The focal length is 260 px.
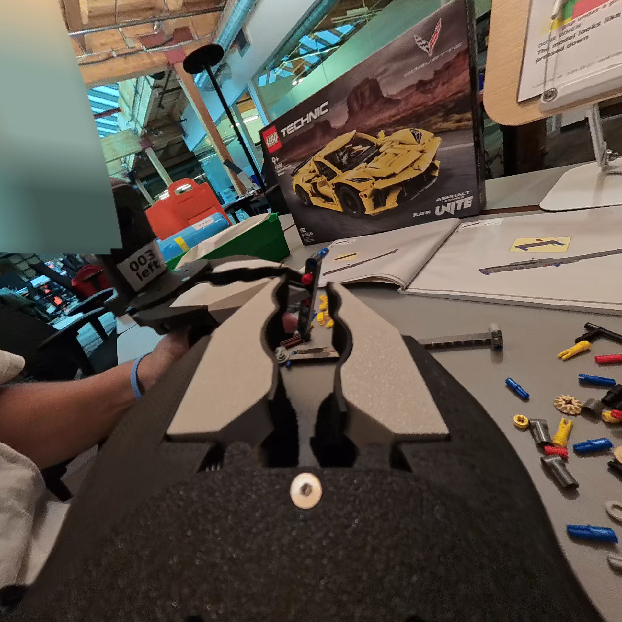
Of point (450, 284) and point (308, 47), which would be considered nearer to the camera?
point (450, 284)

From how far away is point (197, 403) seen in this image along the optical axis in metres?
0.071

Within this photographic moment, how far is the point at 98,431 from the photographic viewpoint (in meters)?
0.283

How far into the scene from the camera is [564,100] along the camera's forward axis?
0.898 feet

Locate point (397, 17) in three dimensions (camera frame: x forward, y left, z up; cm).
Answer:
(333.5, -110.3, 375.7)

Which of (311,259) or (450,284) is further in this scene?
(450,284)

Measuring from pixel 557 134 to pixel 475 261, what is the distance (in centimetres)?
358.4

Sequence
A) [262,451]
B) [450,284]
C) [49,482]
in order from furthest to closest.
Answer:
[49,482] → [450,284] → [262,451]

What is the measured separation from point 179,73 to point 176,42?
0.360m

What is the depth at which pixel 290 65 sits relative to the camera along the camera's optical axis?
482.7 cm

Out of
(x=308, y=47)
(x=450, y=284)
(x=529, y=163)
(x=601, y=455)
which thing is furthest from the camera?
(x=308, y=47)

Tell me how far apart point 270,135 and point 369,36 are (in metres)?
4.760

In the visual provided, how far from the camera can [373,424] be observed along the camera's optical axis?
0.215 ft

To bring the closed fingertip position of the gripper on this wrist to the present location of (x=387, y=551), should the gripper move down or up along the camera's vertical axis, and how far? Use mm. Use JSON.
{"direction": "down", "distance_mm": 54}

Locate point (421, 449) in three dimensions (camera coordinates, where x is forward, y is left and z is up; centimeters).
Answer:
(6.0, -2.6, -3.2)

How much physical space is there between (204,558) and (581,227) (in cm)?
42.7

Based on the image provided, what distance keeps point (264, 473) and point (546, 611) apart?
4.6 centimetres

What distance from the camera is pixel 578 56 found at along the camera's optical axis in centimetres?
26.5

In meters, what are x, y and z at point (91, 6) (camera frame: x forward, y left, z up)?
(3.281, 2.763, 3.822)

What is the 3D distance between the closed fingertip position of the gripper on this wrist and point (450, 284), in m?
0.219

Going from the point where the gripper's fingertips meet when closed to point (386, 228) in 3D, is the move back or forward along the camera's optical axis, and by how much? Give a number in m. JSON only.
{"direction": "forward", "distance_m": 0.367}

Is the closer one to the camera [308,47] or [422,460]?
[422,460]

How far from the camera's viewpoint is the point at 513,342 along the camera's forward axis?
0.214 metres

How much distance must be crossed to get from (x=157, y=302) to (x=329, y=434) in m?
0.168

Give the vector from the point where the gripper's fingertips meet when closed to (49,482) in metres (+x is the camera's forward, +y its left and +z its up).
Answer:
(0.209, 0.362, -0.253)

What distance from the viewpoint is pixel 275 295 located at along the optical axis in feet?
0.383

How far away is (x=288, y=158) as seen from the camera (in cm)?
54.5
